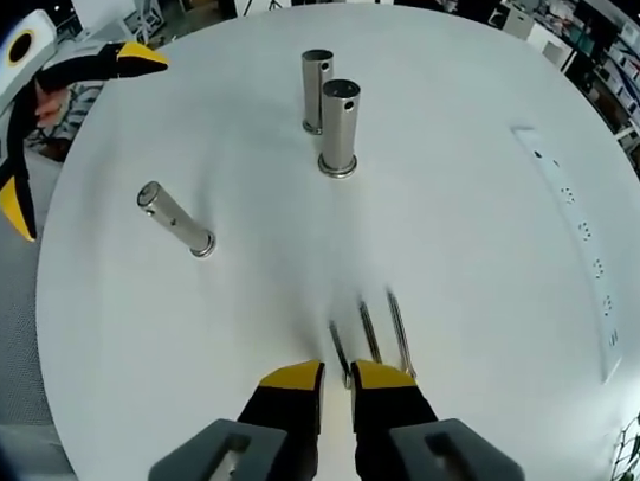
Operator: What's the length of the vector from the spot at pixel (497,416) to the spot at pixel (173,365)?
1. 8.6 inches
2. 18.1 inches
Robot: 1. 8.6 inches
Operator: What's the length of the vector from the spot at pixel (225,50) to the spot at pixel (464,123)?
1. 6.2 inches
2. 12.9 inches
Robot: 2. 12.9 inches
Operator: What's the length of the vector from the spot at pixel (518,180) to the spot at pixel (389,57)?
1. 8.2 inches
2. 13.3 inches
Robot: 1. 8.2 inches
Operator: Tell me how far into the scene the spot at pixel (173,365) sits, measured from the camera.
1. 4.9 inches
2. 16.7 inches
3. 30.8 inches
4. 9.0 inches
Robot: 1. 4.9 inches
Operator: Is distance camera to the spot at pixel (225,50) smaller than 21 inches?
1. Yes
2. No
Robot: 1. Yes
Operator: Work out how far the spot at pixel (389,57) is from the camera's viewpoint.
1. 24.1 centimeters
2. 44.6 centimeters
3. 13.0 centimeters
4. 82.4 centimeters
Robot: 1. 24.1 centimeters
